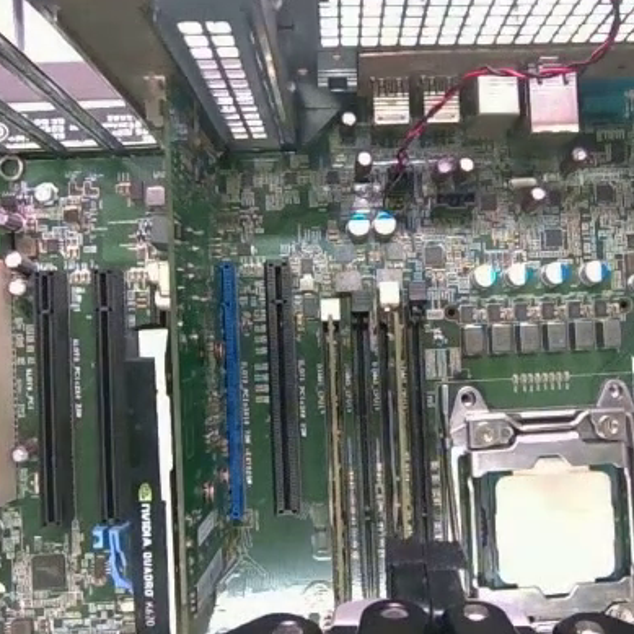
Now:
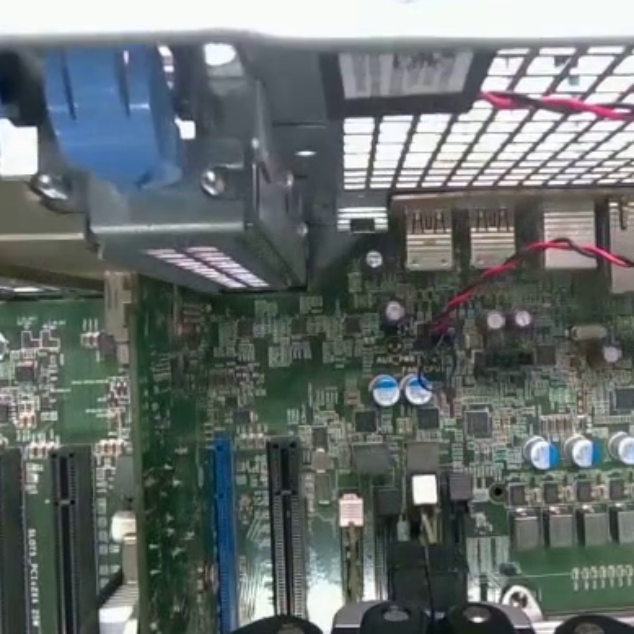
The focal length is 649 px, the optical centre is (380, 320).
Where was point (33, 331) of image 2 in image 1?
[78, 182]
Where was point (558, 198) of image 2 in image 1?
[487, 59]
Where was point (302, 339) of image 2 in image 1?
[292, 189]
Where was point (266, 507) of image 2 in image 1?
[263, 322]
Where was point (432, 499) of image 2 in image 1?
[395, 300]
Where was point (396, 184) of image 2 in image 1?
[362, 42]
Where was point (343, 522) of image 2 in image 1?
[324, 317]
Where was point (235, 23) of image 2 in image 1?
out of view
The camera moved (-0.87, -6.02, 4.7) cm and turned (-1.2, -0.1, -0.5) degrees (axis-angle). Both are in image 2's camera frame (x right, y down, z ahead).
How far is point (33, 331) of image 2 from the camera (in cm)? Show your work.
Same point in image 1: (78, 182)
Lens distortion: small
Corrected for the turn = (78, 182) rotated by (1.2, 0.1, 0.5) degrees = (79, 165)
Parallax in y = 165 - 331 = -166 px
Pixels from centre = 165 - 320 = -155 px
Depth = (focal length * move down - pixels from centre * move ahead) / parallax = (649 * (-6.02) - (-155) * 4.7) / (-166) = (-3906.98 - (-728.5)) / (-166) = -3178.48 / (-166) = 19.1 cm
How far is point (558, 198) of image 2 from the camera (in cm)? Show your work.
Same point in image 1: (487, 59)
Lens distortion: small
Corrected for the turn = (487, 59) rotated by (1.2, 0.1, 0.5) degrees = (491, 44)
Parallax in y = 44 - 198 = -154 px
Pixels from centre = 44 - 320 = -276 px
Depth = (focal length * move down - pixels from centre * move ahead) / parallax = (649 * (-6.02) - (-276) * 4.7) / (-154) = (-3906.98 - (-1297.2)) / (-154) = -2609.78 / (-154) = 16.9 cm
